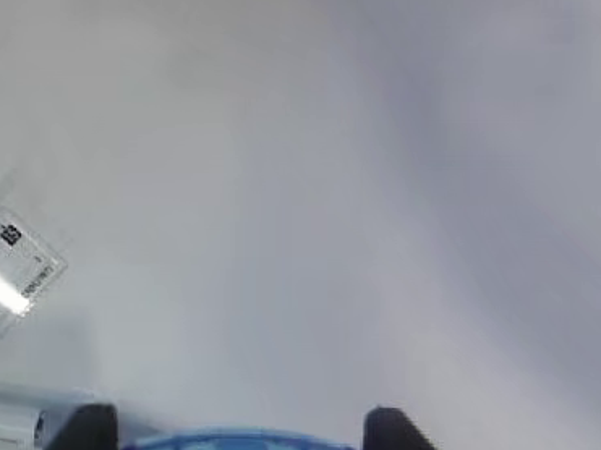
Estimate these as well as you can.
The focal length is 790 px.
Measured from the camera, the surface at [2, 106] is 0.256 m away.
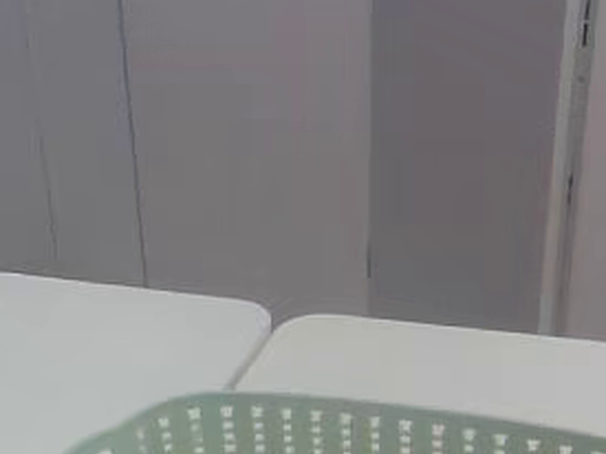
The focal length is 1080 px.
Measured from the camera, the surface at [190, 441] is 0.407 m away.
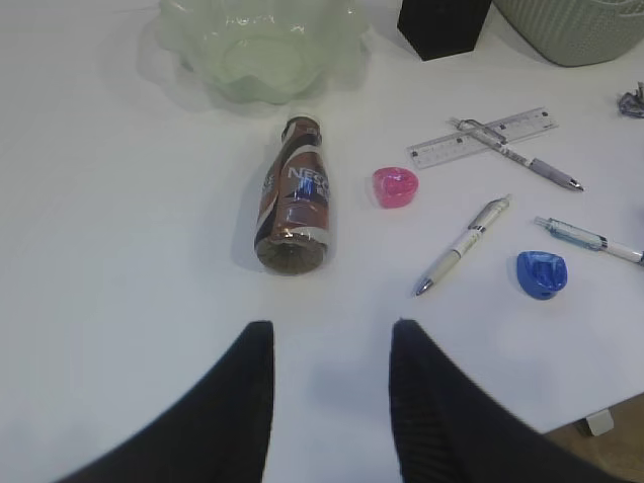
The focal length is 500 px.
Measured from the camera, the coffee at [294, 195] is 0.389 m away.
